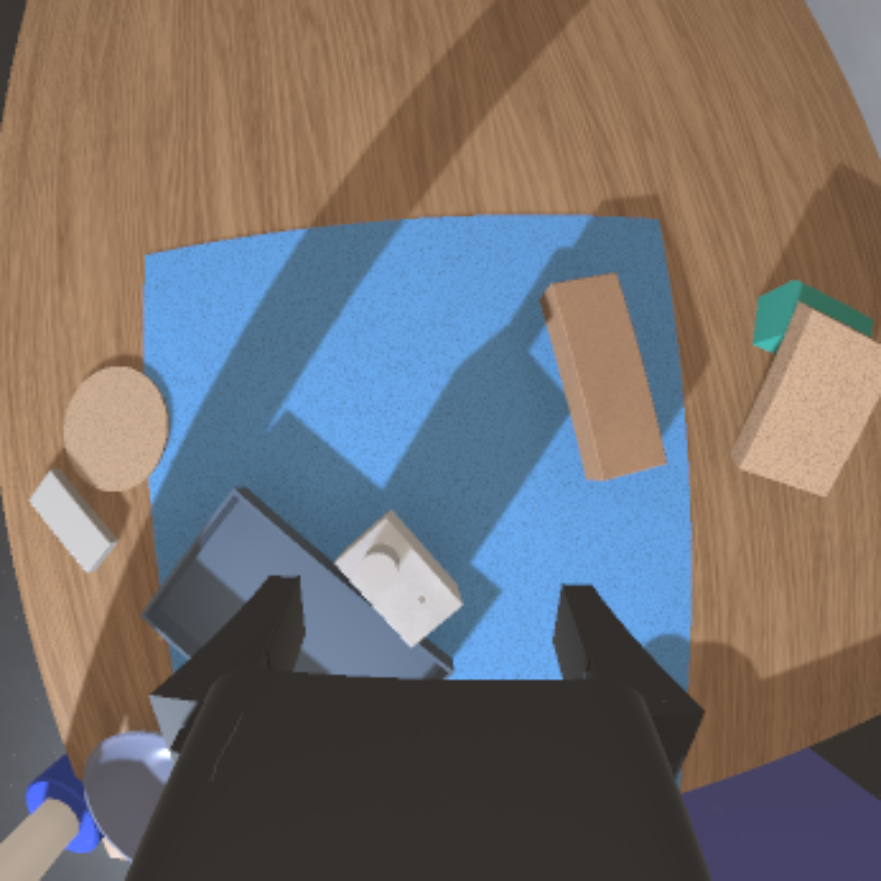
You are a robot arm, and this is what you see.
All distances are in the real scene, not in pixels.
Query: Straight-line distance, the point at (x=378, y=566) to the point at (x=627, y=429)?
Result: 0.200 m
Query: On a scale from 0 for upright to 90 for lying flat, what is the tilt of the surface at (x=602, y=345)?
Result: 90 deg
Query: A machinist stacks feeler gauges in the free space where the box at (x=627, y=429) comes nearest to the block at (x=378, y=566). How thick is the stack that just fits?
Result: 0.127 m
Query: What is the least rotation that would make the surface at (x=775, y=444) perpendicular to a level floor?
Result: 59 deg
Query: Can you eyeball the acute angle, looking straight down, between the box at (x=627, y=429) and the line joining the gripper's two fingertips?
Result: 74 deg
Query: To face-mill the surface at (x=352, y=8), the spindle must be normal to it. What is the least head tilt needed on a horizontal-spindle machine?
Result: 90 deg
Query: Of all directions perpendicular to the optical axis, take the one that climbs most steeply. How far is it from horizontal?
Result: 3 deg
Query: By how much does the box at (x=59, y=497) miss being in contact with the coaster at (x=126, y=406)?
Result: 0.013 m
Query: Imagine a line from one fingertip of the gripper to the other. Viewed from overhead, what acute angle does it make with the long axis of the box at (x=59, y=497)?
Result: 43 deg
